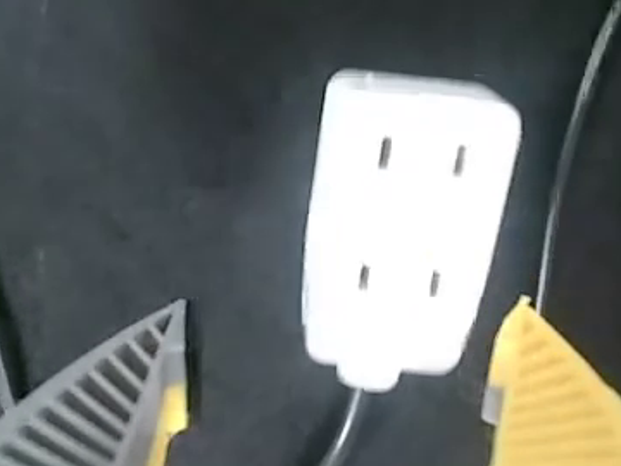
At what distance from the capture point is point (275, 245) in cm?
15.1

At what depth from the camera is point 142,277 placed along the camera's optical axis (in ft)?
0.501

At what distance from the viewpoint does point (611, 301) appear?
0.524 feet

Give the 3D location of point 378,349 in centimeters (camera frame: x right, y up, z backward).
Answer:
(1.2, -2.0, -14.1)

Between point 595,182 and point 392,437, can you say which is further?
point 392,437

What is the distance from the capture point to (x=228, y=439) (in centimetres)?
16.9

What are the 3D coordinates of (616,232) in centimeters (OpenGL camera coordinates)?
(5.7, 0.0, -15.4)

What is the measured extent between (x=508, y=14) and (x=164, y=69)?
5.9cm

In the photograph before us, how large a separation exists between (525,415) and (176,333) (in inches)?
1.99

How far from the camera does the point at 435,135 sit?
12.5 cm

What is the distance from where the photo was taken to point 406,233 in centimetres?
13.2

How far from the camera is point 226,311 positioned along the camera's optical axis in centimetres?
15.7

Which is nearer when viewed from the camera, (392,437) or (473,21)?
(473,21)

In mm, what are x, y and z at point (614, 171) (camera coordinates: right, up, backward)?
(55, 11, -149)

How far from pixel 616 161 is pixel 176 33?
0.270 ft

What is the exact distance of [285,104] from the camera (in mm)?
140

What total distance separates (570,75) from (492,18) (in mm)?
17

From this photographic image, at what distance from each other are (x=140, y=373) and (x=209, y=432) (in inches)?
2.35

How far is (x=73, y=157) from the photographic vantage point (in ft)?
0.466

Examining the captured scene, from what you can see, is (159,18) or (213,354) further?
(213,354)
